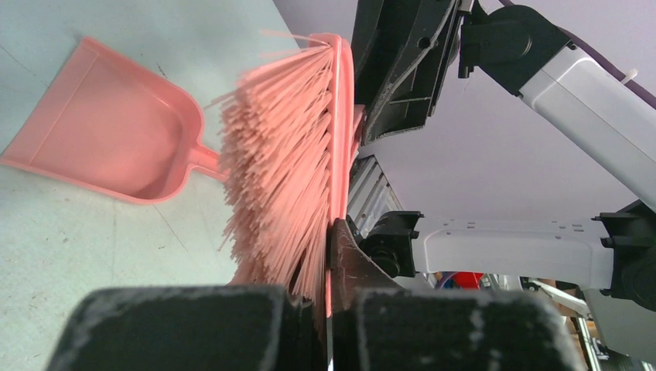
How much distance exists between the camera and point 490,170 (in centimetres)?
66.3

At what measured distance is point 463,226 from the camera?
0.403 meters

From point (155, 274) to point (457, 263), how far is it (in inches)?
12.65

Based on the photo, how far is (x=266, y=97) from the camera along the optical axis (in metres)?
0.066

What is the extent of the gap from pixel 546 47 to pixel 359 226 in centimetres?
40.4

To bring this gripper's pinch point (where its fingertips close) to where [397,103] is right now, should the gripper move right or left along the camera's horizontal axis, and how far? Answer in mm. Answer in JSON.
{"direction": "right", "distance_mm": 49}

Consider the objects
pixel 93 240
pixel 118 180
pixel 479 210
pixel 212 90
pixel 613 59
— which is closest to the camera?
pixel 93 240

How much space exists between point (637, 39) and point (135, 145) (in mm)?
668

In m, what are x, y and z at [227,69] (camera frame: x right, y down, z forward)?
(-0.142, -0.161, 0.457)

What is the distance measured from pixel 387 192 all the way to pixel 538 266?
41.3 centimetres

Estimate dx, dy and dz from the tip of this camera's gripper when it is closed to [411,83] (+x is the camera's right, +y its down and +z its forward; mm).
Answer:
(61, -93, 94)

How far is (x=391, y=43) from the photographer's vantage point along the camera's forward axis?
0.762ft

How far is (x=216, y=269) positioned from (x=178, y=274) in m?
0.044

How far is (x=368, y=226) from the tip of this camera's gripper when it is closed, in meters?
0.490

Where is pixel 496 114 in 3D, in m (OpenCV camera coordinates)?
(0.306, -0.132, 0.607)

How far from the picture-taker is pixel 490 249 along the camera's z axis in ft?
1.206

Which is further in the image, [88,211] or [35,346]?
[88,211]

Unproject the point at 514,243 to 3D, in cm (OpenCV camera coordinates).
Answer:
(19.8, 6.1, 35.4)

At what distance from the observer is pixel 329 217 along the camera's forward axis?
118mm

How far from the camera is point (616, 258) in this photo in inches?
12.20

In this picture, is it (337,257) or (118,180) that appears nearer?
(337,257)

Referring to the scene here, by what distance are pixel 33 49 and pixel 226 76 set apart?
208mm

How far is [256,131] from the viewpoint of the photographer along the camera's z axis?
6.3 cm

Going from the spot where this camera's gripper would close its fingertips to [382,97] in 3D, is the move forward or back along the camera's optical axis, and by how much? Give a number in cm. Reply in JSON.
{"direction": "forward", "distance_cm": 6.4}

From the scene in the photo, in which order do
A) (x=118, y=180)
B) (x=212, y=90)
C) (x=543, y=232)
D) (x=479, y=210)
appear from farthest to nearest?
1. (x=479, y=210)
2. (x=212, y=90)
3. (x=543, y=232)
4. (x=118, y=180)

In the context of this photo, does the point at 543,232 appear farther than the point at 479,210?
No

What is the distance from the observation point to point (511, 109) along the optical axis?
1.948 feet
